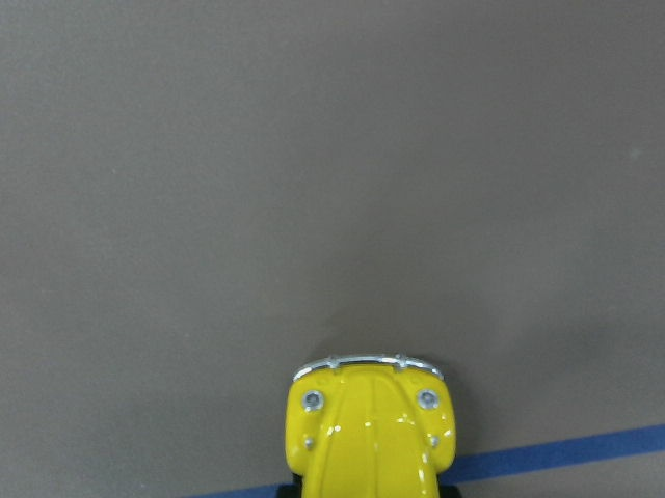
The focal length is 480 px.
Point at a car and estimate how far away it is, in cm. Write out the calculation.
Position in the image: (370, 427)
Endpoints: (285, 426), (454, 426)
Span in the image = 454 - 285 = 169 px
True span ≈ 4.6 cm
Distance from the camera = focal length · true span / span in the image = 480 · 4.6 / 169 = 13.1 cm
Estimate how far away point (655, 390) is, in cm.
16.3
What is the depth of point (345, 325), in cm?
15.4
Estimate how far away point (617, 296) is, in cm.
15.5
